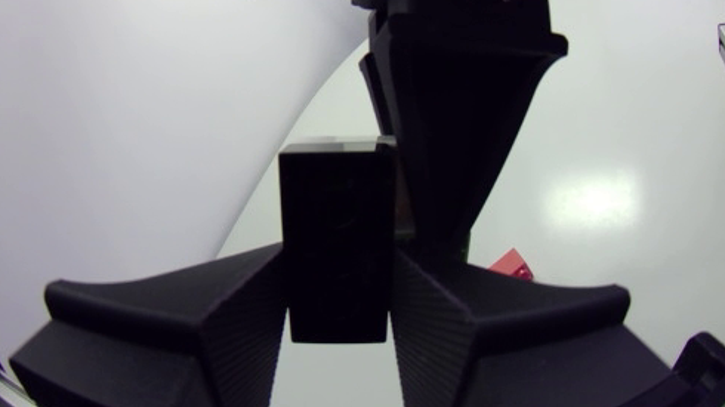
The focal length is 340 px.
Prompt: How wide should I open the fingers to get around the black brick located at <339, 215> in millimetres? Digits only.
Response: 29

